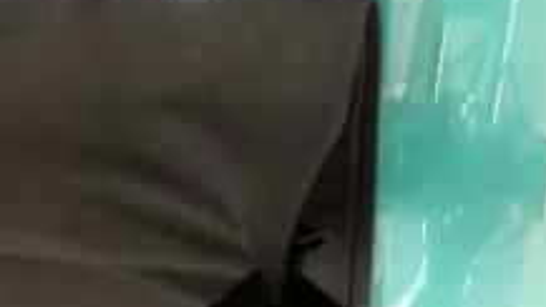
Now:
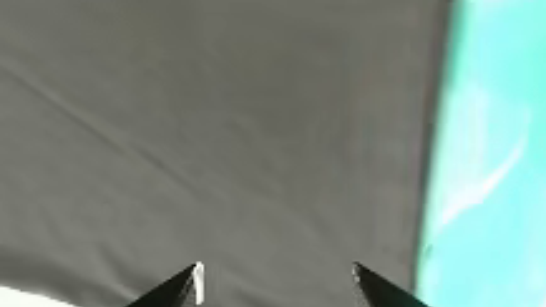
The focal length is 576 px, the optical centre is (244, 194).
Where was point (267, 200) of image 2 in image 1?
out of view
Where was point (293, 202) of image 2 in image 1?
out of view
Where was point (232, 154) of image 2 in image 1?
out of view
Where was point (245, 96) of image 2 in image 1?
out of view
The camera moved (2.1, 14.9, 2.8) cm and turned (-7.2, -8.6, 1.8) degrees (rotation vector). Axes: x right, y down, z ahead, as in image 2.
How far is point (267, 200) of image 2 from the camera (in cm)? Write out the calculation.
Same point in image 1: out of view, so can't triangulate
Depth by eye ≈ 29.7 cm
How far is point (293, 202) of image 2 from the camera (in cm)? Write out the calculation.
Same point in image 1: out of view, so can't triangulate
Depth by eye ≈ 29.2 cm
